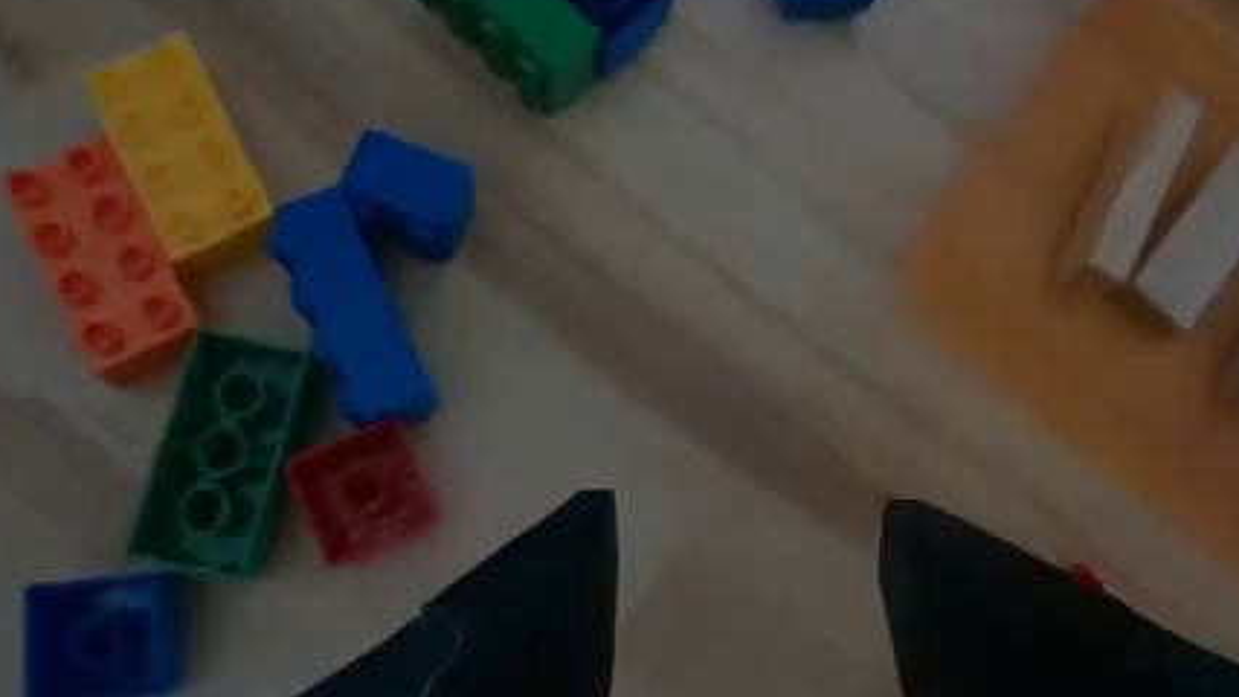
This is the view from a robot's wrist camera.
If the photo were read like a map with north at the top, which of the orange brick at <129, 315> or the long wooden block at <1237, 201> would be further south?
the orange brick
In the image, which direction should the long wooden block at <1237, 201> be nudged to increase its distance from the yellow brick at <192, 175>, right or left?
right
Which side of the long wooden block at <1237, 201>, right or left in the image, would need padding to protect it from a sideways knock against the small red block at <355, 477>?
left
Tap the orange brick at <129, 315> on its left side, camera view. Does the orange brick at <129, 315> end up farther or closer, relative to the small red block at <355, 477>?
closer
If a horizontal line sweeps down the photo from its top edge, which would it touch first, the small red block at <355, 477> or the long wooden block at <1237, 201>?
the long wooden block
If this photo were rotated 180 degrees, which side would the orange brick at <129, 315> be on, left or right?
right
